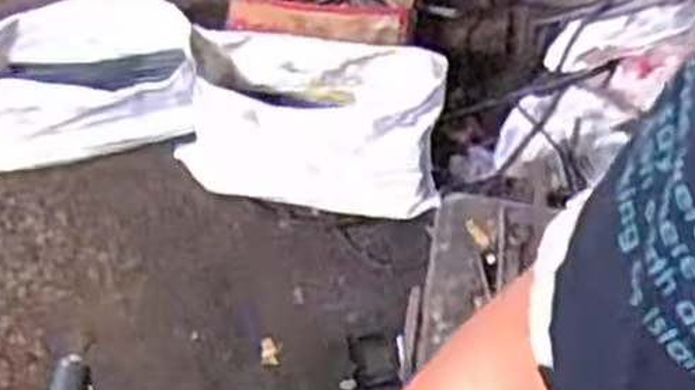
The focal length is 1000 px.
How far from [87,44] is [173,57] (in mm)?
165

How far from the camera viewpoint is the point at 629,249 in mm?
305

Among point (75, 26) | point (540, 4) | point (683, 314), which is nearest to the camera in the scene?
point (683, 314)

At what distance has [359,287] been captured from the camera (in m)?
1.64

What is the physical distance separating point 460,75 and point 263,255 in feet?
1.80

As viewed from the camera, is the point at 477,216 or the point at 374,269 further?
the point at 374,269

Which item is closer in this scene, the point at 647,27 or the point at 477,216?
the point at 477,216

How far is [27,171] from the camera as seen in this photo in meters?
1.79

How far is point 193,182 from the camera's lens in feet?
5.80

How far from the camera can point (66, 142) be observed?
176.0 cm

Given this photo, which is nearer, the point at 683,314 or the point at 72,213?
the point at 683,314

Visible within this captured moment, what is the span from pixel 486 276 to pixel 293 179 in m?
0.52

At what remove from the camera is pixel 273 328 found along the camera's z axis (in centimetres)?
157.4

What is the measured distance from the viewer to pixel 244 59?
1.64 meters

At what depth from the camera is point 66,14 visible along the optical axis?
1.69 meters

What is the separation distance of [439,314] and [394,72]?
52.4 centimetres

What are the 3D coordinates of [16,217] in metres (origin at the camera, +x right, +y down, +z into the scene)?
(-0.578, 0.039, 1.732)

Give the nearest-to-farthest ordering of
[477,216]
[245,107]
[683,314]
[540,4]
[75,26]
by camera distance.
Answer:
[683,314] < [477,216] < [245,107] < [75,26] < [540,4]

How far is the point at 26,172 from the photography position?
178.9 centimetres

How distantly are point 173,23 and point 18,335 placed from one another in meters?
0.60

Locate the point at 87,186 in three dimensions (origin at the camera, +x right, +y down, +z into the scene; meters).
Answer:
(-0.462, -0.015, 1.766)

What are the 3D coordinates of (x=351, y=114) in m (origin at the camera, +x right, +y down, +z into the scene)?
(0.005, -0.123, 1.523)

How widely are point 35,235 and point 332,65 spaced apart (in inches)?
23.26
